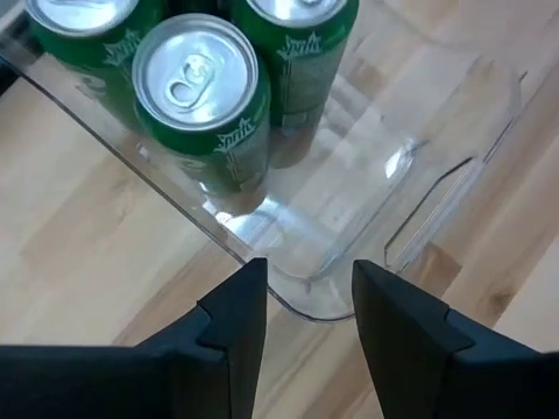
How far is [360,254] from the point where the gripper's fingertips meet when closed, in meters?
0.183

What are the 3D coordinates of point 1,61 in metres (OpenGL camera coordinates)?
(-0.209, 0.112, -0.280)

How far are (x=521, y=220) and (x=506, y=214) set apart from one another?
0.042 feet

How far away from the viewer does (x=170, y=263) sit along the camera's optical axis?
0.278 metres

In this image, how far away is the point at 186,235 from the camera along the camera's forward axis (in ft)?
0.922

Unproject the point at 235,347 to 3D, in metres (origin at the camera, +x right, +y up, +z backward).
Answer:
(-0.007, -0.023, -0.063)

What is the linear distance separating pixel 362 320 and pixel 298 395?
0.671ft

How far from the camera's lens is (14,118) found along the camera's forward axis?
0.286 meters

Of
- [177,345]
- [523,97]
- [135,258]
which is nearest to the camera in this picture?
[177,345]

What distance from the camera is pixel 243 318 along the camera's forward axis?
0.069m

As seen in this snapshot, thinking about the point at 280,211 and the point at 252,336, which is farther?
the point at 280,211

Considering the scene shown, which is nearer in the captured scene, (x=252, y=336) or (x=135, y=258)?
(x=252, y=336)

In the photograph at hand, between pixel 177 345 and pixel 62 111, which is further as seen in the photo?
pixel 62 111

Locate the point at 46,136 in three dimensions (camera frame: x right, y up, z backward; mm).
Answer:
(-179, 56, -286)

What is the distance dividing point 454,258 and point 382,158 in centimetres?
9.4

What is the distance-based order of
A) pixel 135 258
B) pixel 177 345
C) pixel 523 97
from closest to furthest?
1. pixel 177 345
2. pixel 135 258
3. pixel 523 97

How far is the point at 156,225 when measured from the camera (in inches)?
11.06

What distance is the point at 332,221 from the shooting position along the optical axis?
287 mm

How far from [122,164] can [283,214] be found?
12.8 centimetres

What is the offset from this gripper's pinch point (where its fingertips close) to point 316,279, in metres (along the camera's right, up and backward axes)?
(0.018, -0.032, -0.171)

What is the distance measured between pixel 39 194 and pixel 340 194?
22.8cm

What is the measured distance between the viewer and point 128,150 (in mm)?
287

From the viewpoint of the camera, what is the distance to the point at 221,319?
0.069 m

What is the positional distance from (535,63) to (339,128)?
173 millimetres

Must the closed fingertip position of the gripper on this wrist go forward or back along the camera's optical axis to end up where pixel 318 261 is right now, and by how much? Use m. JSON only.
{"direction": "forward", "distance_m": 0.173}

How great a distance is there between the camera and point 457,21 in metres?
0.312

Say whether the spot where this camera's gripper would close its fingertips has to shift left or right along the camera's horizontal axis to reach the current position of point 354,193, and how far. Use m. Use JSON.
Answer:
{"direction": "right", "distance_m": 0.048}
